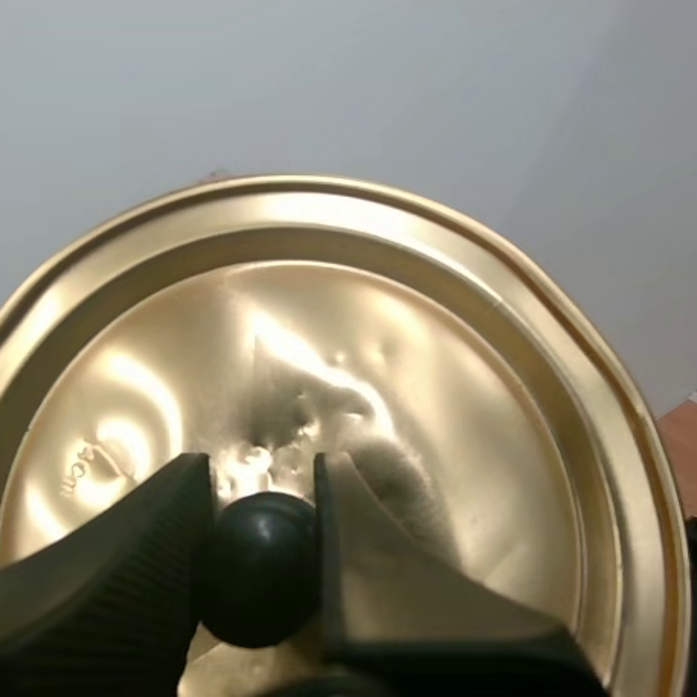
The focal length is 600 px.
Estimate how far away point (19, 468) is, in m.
0.148
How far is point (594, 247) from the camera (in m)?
0.530
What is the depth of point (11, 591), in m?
0.064
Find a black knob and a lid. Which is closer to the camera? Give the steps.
Black knob: pixel (256, 563), depth ≈ 10.8 cm
Lid: pixel (266, 322), depth ≈ 14.6 cm
Depths: 10.8 < 14.6
Closer: black knob
